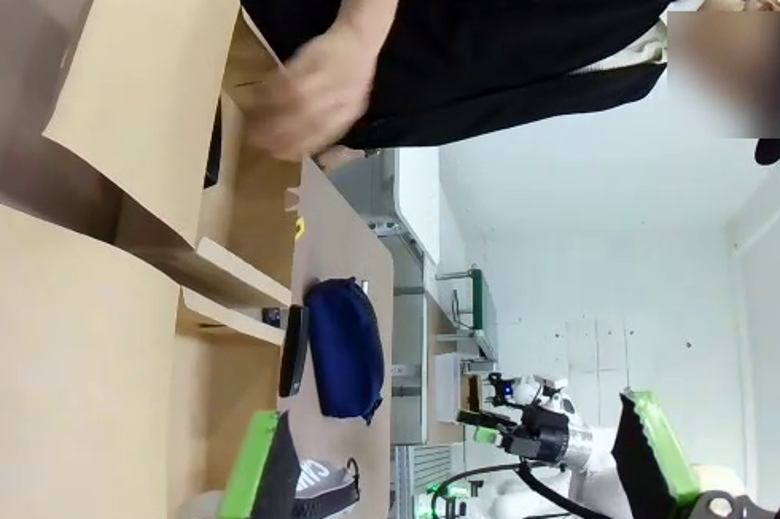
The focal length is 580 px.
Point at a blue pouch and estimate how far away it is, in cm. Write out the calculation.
Position in the image: (349, 362)
Opposite edges: (334, 278), (357, 416)
Apparent size = sqrt((357 - 334)^2 + (416 - 278)^2) = 140 px
Real size ≈ 22.0 cm
Depth = focal length * real size / apparent size = 580 * 22.0 / 140 = 91.1 cm
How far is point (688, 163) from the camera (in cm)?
274.8
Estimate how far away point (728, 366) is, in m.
3.088
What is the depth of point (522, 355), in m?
3.389
